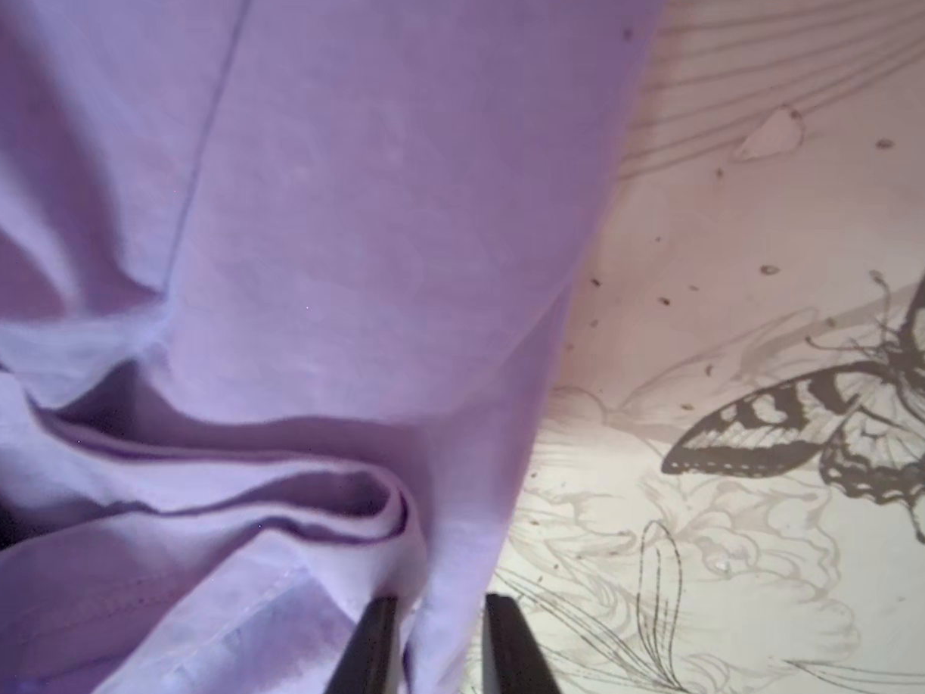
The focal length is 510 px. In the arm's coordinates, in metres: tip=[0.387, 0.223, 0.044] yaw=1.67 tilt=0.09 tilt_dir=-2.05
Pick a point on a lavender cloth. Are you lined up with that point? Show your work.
Lavender cloth: at (166, 172)
Where the gripper would land: (450, 545)
Gap right in the picture ≈ -0.043 m
Gap up in the picture ≈ 0.075 m
Picture right, in the arm's axes = (cos(yaw), sin(yaw)) = (cos(1.67), sin(1.67)) = (-0.099, 0.995)
Picture up, in the arm's axes = (-sin(yaw), cos(yaw)) = (-0.995, -0.099)
Move = gap right × picture right + gap up × picture up = -0.043 × (-0.099, 0.995) + 0.075 × (-0.995, -0.099) = (-0.070, -0.050) m
Goal = tip + move = (0.387, 0.223) + (-0.070, -0.050) = (0.317, 0.173) m
Distance to move = √((-0.070)² + (-0.050)²) = 0.086 m
Lined up (within 0.02 m)? 0.086 ≥ 0.02, so no
